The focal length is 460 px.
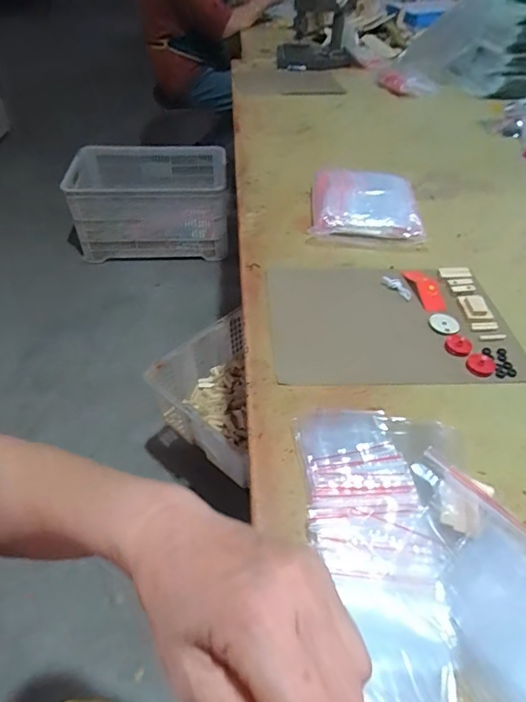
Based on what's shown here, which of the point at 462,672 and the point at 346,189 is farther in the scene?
the point at 346,189

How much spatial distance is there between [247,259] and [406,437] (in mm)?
341

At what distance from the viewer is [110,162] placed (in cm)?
225.3

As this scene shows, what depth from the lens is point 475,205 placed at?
2.555ft

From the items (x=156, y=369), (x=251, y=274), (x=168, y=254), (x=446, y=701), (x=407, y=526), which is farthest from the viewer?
(x=168, y=254)

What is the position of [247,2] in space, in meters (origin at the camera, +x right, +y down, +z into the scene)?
(-0.079, -1.822, 2.380)

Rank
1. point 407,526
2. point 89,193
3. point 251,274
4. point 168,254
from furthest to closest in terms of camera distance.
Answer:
point 168,254 → point 89,193 → point 251,274 → point 407,526

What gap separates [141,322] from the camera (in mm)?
1923

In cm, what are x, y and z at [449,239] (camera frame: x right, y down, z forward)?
(28.6, -17.1, 69.7)

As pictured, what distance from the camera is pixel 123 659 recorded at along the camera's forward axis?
935 mm

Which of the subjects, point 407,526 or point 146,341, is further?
point 146,341

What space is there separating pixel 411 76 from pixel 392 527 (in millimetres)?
1373

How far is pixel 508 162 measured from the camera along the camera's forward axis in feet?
2.996

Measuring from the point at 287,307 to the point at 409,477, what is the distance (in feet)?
0.849

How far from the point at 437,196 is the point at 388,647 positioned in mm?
723

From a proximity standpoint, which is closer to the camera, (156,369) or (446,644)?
(446,644)

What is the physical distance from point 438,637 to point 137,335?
5.717 feet

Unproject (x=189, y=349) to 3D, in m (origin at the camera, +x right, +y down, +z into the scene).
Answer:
(-0.176, -0.003, 1.092)

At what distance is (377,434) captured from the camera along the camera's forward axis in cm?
42.8

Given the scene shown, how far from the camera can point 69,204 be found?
188.1 centimetres

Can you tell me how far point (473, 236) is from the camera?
27.79 inches

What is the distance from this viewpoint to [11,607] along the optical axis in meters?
0.987

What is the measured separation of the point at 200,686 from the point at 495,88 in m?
1.533
